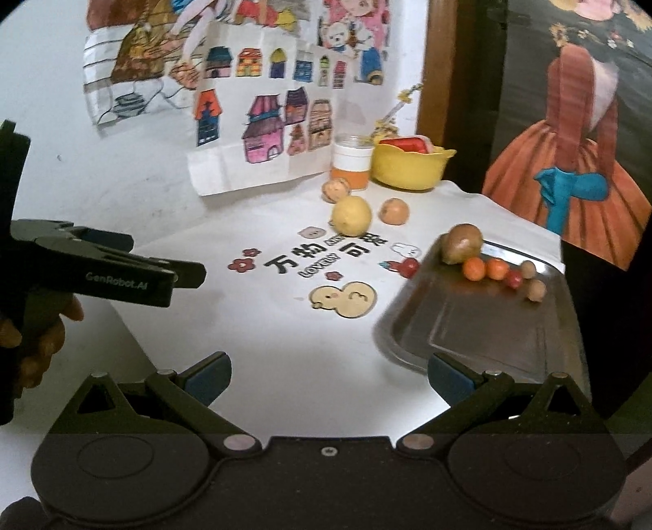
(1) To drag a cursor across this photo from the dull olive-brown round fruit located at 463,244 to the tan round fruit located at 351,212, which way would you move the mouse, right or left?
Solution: left
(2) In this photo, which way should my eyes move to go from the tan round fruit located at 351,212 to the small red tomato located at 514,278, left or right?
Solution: right
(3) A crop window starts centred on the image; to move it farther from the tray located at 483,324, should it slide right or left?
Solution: left
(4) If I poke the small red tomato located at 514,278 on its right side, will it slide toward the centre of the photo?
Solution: yes
